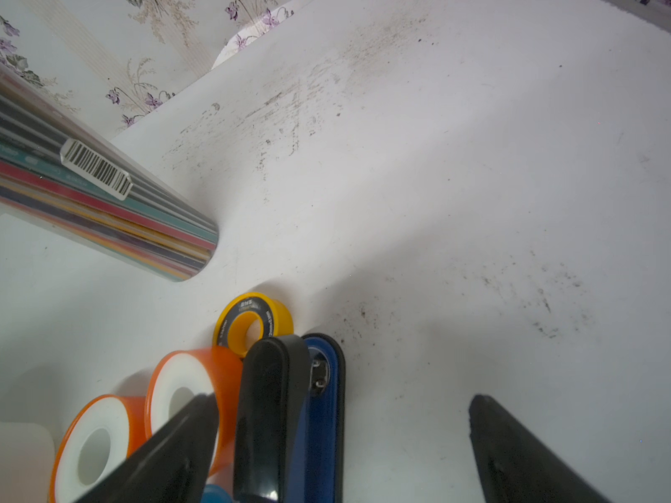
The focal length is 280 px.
**Question:** my fingertips and the orange-rimmed sealing tape roll @ 192,372: how far apart? Round it.
**Answer:** Around 0.12m

